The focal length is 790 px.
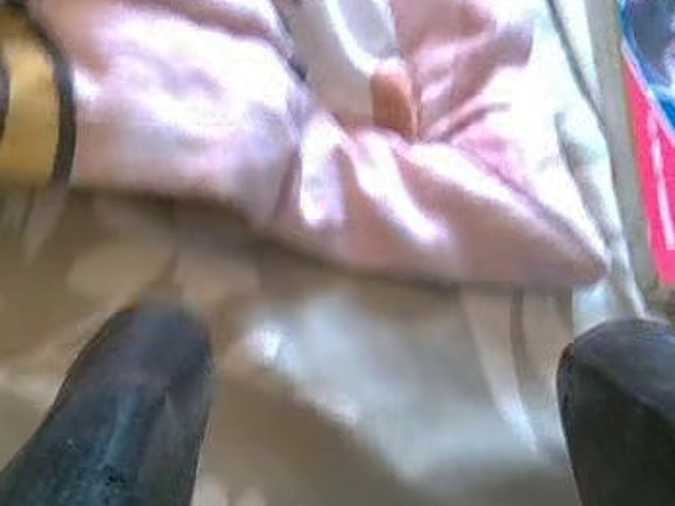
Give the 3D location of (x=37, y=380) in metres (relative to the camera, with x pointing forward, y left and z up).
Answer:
(0.200, 0.078, -0.033)

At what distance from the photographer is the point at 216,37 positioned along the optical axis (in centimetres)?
20.0

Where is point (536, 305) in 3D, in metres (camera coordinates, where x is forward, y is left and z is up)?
(0.238, -0.060, -0.016)

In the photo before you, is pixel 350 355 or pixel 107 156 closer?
pixel 107 156

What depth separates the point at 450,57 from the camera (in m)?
0.24

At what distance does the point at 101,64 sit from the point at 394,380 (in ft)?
0.37

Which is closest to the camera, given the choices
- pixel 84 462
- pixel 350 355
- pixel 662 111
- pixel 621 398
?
pixel 84 462

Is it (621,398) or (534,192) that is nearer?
(621,398)

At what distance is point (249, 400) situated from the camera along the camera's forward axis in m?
0.21

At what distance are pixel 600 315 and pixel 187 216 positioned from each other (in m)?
0.13

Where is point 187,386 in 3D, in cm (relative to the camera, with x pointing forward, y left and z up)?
(8.9, 1.7, -1.5)

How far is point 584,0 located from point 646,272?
0.347 ft

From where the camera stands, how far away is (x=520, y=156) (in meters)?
0.23

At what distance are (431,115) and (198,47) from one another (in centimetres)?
7.5

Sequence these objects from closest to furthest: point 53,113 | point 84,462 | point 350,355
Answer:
point 84,462, point 53,113, point 350,355

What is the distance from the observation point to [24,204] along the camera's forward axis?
0.689 ft

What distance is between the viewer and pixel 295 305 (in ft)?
0.72

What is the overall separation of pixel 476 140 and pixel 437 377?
70mm

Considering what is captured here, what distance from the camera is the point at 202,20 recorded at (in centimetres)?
20.0

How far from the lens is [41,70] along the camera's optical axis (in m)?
0.18

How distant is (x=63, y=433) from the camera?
68 mm

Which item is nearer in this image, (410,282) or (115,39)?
(115,39)

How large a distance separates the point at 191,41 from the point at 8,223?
6.9 centimetres
